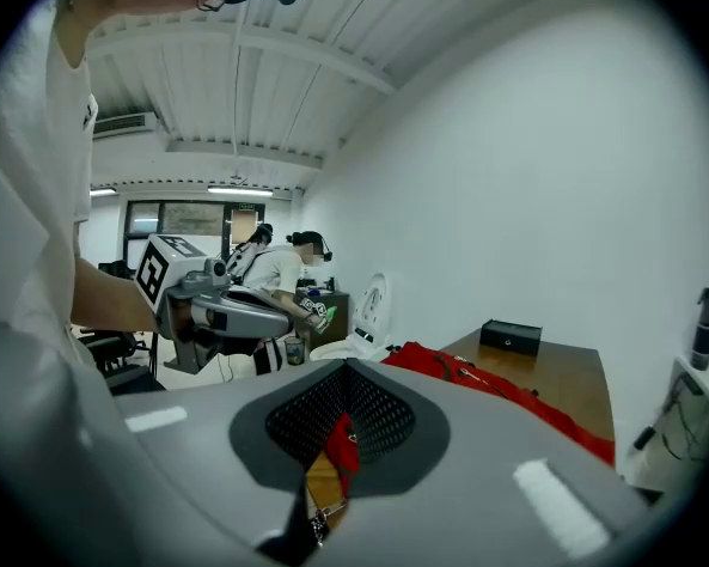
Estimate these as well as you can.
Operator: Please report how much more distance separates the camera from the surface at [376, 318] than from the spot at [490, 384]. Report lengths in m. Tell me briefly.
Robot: About 1.02 m further away.
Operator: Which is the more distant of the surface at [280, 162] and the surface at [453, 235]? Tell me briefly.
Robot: The surface at [280, 162] sits farther back.
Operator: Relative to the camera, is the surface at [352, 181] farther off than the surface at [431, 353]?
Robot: yes
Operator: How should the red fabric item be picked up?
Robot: Grip a fold gently and lift slowly.
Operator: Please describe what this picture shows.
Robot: The picture shows a white-walled room seen from a grey gripper, with red fabric and a black box on a wooden table and people working in the background.
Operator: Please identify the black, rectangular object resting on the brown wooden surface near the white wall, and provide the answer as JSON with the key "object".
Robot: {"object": "box"}
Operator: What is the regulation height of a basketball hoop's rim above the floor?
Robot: 10 feet (about 3.05 metres)
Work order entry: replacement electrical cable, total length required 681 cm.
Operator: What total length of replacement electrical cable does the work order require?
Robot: The work order requires 681 cm of replacement electrical cable.
